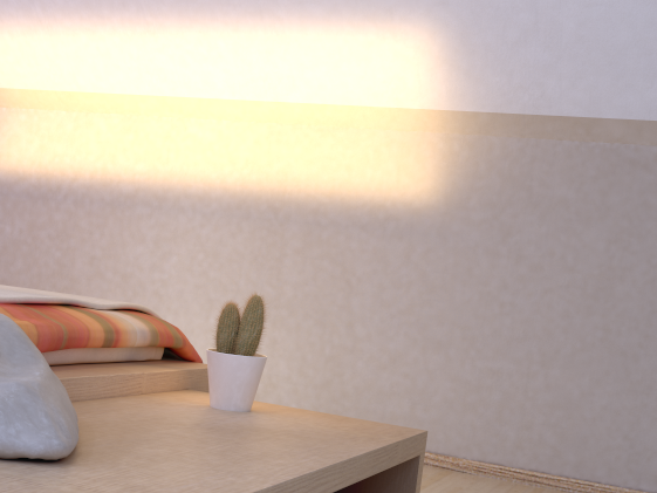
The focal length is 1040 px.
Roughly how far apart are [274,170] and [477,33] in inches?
38.6

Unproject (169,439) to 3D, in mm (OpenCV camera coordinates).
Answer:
(-288, 349, 1848)

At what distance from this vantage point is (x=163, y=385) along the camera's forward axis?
8.36 feet

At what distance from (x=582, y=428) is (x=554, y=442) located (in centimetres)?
11

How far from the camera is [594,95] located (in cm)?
365

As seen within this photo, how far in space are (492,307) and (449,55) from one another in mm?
914

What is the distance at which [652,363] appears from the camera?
3.64m

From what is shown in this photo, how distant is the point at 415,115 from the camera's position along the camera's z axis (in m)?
3.94

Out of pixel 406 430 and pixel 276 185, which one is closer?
pixel 406 430

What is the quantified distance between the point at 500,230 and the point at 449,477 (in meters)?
0.92

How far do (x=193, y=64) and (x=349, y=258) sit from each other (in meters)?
0.98

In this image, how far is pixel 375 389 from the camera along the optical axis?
3959 mm

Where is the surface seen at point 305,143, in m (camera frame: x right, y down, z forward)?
(-0.09, -0.40, 4.14)

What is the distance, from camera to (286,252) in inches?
162

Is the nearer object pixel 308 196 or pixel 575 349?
pixel 575 349

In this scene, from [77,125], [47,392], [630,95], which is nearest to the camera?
[47,392]

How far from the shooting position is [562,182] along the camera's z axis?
3.79m

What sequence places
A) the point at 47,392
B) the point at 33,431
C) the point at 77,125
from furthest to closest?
the point at 77,125
the point at 47,392
the point at 33,431

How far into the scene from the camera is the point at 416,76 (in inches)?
151

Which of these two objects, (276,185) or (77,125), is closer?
(276,185)

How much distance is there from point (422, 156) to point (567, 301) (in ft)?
2.50

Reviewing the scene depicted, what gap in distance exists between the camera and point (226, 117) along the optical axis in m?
4.25

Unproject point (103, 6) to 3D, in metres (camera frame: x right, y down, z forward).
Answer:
(-0.88, -0.94, 4.09)
